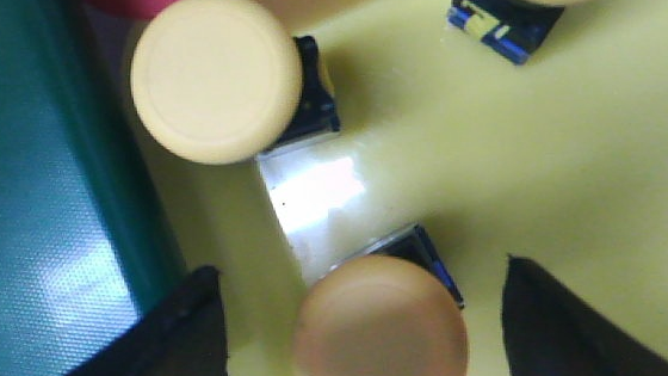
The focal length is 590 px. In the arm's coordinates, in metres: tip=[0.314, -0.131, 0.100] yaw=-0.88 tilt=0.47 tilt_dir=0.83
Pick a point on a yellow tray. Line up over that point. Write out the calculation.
Yellow tray: pixel (591, 160)
Spot straight below the gripper: (377, 303)
Error right in the image ≈ 0.067 m
Error up in the image ≈ 0.034 m
Image right, in the arm's axes = (cos(yaw), sin(yaw)) = (cos(-0.88), sin(-0.88)) = (0.637, -0.771)
Image up, in the arm's axes = (-sin(yaw), cos(yaw)) = (0.771, 0.637)
Move = error right × image right + error up × image up = 0.067 × (0.637, -0.771) + 0.034 × (0.771, 0.637) = (0.069, -0.030) m
Goal = tip + move = (0.314, -0.131) + (0.069, -0.030) = (0.383, -0.161) m
Length of the move = √(0.069² + (-0.030)²) = 0.075 m
Lined up to begin with (within 0.02 m)? 0.075 ≥ 0.02, so no
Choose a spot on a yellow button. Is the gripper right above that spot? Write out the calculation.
Yellow button: pixel (216, 72)
Spot straight below the gripper: (377, 303)
Error right in the image ≈ -0.035 m
Error up in the image ≈ 0.051 m
Image right, in the arm's axes = (cos(yaw), sin(yaw)) = (cos(-0.88), sin(-0.88)) = (0.637, -0.771)
Image up, in the arm's axes = (-sin(yaw), cos(yaw)) = (0.771, 0.637)
Move = error right × image right + error up × image up = -0.035 × (0.637, -0.771) + 0.051 × (0.771, 0.637) = (0.017, 0.059) m
Goal = tip + move = (0.314, -0.131) + (0.017, 0.059) = (0.331, -0.072) m
Length of the move = √(0.017² + 0.059²) = 0.061 m
Lined up (within 0.02 m)? 0.061 ≥ 0.02, so no
